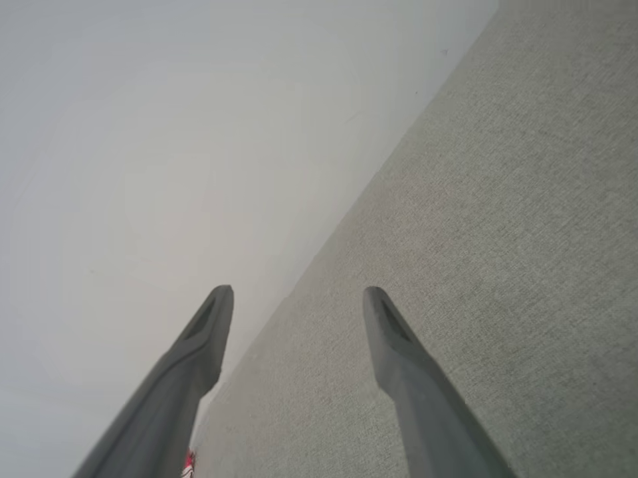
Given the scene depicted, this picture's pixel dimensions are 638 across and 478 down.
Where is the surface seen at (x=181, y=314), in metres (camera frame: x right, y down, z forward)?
(-0.303, 0.167, 0.707)

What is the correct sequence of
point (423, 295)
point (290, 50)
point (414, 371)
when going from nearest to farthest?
point (414, 371)
point (423, 295)
point (290, 50)

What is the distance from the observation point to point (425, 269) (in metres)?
0.233

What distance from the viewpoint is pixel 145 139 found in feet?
1.673

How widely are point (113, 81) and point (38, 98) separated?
4.94 inches

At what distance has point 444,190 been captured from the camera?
10.02 inches

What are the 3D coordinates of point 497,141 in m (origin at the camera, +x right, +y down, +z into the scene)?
(0.120, -0.066, 0.230)

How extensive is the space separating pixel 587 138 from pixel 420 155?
5.86 inches

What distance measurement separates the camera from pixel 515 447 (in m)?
0.144

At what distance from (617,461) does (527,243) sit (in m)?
0.098

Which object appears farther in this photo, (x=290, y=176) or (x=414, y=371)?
(x=290, y=176)

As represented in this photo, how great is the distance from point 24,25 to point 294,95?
38.8 cm

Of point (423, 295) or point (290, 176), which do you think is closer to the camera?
point (423, 295)

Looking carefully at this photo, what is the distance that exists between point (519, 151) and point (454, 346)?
4.91 inches

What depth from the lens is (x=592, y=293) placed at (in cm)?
14.4

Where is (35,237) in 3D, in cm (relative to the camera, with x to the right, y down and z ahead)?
(-53.1, -0.3, 57.3)

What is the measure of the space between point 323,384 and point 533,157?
0.225 metres

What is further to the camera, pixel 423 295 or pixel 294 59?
pixel 294 59

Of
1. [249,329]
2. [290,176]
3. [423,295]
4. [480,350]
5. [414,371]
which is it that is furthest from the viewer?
[249,329]

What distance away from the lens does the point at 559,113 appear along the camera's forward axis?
196 millimetres

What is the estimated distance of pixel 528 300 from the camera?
0.542 feet

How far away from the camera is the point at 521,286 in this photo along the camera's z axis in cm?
17.1

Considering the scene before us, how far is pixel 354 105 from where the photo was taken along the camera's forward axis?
52.4cm
